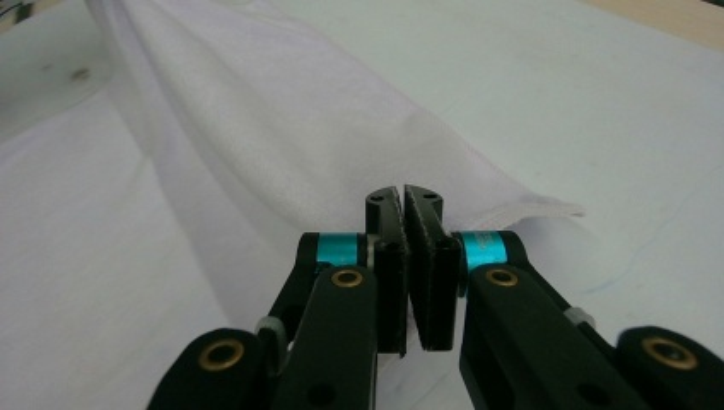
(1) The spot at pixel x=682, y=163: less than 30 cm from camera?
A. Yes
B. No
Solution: A.
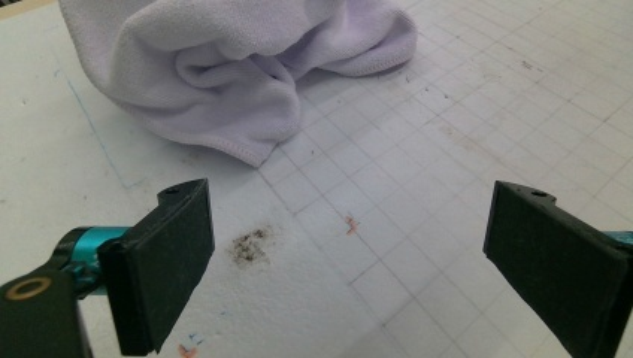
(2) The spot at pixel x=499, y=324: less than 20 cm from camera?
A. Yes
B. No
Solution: A.
